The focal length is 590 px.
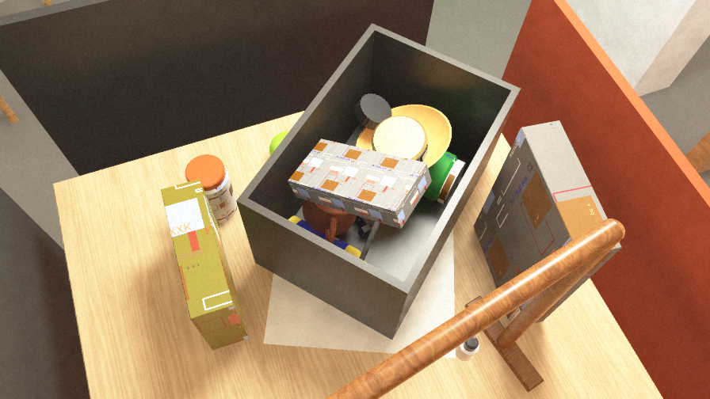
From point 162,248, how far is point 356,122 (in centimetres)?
41.3

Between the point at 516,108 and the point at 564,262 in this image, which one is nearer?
the point at 564,262

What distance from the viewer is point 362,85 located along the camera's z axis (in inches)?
40.41

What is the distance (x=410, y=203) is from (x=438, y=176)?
213 mm

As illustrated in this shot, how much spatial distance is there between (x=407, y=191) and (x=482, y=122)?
292 mm

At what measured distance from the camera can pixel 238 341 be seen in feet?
3.01

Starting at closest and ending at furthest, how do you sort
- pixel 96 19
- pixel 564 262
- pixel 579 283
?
pixel 564 262, pixel 579 283, pixel 96 19

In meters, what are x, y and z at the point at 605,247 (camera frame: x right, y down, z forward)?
(0.233, 0.045, 0.548)

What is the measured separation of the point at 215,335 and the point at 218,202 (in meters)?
0.22

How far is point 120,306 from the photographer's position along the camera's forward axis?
37.03 inches

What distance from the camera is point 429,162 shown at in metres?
0.93

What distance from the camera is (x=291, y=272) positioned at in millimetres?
922

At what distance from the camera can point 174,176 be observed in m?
1.06

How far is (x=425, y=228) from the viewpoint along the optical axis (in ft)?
3.35

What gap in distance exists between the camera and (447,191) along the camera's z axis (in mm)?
982

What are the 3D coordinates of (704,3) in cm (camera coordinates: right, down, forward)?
(106.3, -59.6, 178.6)

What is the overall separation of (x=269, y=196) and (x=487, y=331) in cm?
40.3

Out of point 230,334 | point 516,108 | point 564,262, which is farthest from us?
point 516,108

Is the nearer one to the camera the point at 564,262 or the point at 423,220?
the point at 564,262

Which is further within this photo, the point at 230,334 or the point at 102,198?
the point at 102,198

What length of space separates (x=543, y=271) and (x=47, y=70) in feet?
3.02

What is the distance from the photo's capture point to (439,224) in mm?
783

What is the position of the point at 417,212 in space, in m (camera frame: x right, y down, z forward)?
(0.111, 0.023, 1.035)
